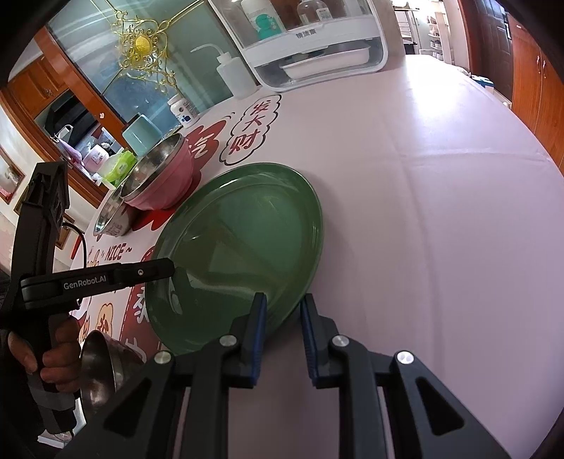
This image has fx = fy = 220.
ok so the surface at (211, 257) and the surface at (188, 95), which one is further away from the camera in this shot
The surface at (188, 95)
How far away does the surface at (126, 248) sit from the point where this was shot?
0.286 meters
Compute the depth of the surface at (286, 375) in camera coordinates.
0.112 meters
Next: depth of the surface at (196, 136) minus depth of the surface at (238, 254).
0.232 meters
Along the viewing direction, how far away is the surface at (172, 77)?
0.447 meters
